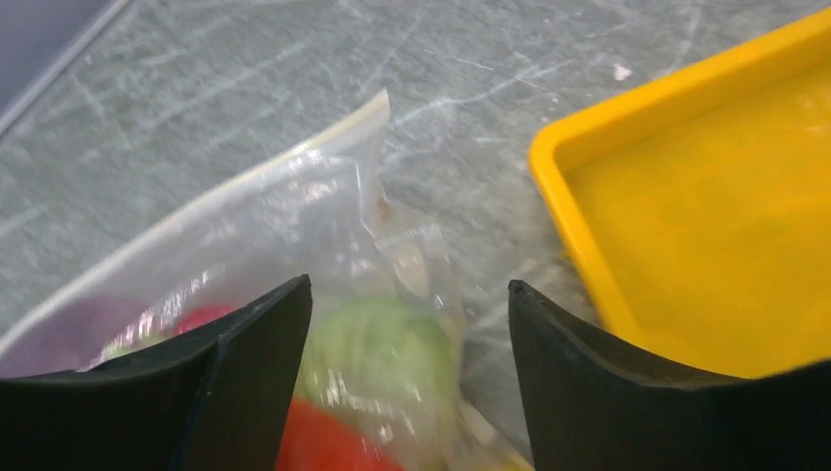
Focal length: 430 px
> The tray at <682, 172> sideways from the fingers: how far?
17.0 cm to the right
> What is the projected distance from the fingertips to the tray at <682, 172> along the approach direction?
about 12.2 cm
